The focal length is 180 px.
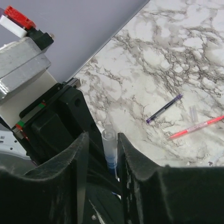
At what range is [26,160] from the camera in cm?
60.6

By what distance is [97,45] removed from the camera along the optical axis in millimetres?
725

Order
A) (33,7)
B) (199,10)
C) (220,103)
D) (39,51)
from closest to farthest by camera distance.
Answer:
(39,51) < (220,103) < (33,7) < (199,10)

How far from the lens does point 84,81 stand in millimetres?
652

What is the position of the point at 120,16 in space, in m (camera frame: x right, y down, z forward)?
(0.034, -0.372, 0.712)

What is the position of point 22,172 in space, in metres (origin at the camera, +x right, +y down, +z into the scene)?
(-0.292, 0.199, 0.589)

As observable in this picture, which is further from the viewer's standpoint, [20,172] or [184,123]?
[20,172]

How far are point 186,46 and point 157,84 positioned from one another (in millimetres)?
147

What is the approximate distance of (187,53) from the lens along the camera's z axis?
532 mm

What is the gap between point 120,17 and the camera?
715 millimetres

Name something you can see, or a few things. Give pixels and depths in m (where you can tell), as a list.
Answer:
- pink-red pen (198, 127): 0.433 m
- dark pen (163, 109): 0.487 m
- small clear cap (191, 112)

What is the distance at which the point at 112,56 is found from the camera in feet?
2.123

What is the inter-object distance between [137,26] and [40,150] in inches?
24.41

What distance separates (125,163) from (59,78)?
0.680 metres

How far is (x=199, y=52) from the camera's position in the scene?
52.0 centimetres

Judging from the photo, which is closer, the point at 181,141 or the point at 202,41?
the point at 181,141

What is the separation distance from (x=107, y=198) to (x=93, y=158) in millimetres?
326

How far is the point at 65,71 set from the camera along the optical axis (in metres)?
0.710
